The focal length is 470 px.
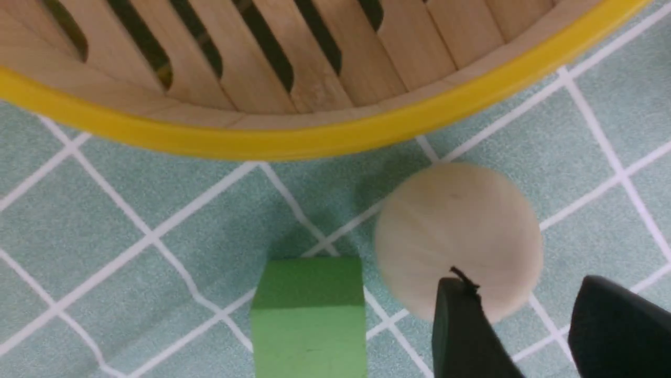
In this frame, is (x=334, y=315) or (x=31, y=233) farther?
(x=31, y=233)

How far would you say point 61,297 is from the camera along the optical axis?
17.7 cm

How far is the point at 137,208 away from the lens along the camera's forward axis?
0.167m

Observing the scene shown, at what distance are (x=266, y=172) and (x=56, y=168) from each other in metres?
0.072

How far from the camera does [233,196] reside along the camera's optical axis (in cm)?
16.5

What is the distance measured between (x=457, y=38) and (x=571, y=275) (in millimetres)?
100

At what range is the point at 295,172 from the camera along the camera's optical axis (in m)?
0.162

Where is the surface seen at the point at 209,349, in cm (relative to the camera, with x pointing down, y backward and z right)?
(5.9, -18.2, -4.9)

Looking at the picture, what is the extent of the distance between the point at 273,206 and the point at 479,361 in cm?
9.8

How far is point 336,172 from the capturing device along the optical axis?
0.162 m

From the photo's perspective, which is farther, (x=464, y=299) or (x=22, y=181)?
(x=22, y=181)

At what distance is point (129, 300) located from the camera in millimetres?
177

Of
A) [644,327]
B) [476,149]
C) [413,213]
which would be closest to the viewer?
[644,327]

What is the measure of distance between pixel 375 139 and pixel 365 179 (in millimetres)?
67

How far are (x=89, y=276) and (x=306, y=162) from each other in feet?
0.299

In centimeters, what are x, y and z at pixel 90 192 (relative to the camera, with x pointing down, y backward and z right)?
(-0.1, -16.5, -8.6)

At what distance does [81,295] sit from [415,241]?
0.126m

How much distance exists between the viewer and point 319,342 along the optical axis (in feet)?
0.467

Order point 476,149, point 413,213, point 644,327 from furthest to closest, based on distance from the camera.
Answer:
point 476,149
point 413,213
point 644,327

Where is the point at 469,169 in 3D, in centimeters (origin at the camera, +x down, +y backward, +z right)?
(-0.8, -13.9, 3.9)

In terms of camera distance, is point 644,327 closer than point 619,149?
Yes

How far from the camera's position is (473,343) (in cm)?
8.8

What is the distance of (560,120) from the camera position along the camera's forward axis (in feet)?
0.510
